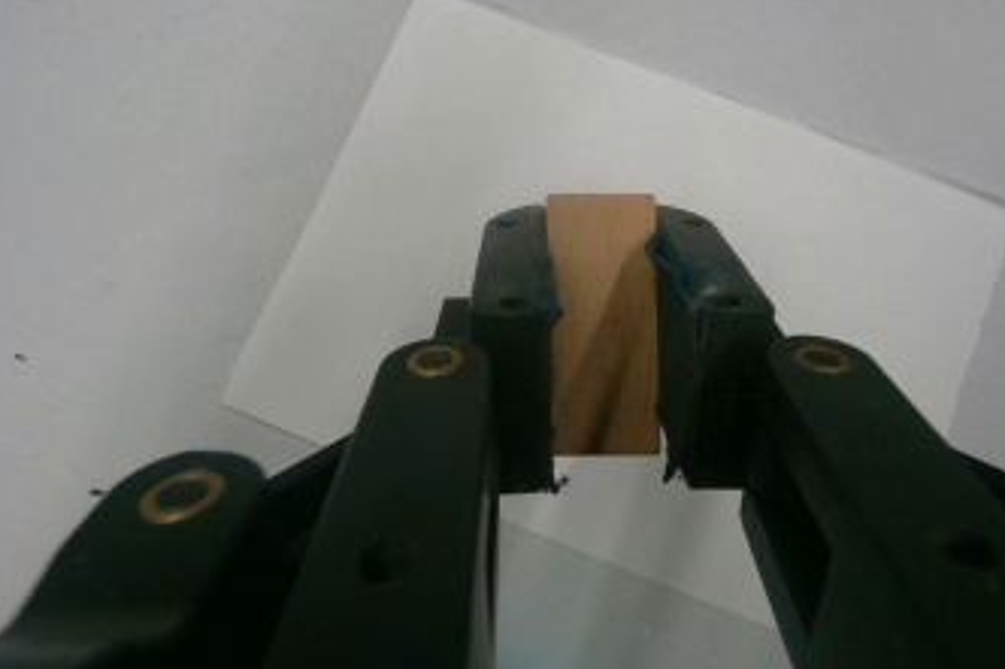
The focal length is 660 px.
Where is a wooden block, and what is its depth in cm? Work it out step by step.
Pixel: (600, 225)
Edges: (601, 194), (605, 451)
Size in the image = √((605 − 601)² + (451 − 194)²) = 257 px
Physical size ≈ 3.9 cm
Depth = focal length × physical size ÷ size in the image = 660 × 3.9 ÷ 257 = 10.0 cm
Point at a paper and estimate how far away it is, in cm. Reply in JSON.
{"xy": [510, 116], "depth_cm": 14.9}
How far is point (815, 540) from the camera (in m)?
0.072
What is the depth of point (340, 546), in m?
0.053
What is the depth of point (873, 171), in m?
0.149
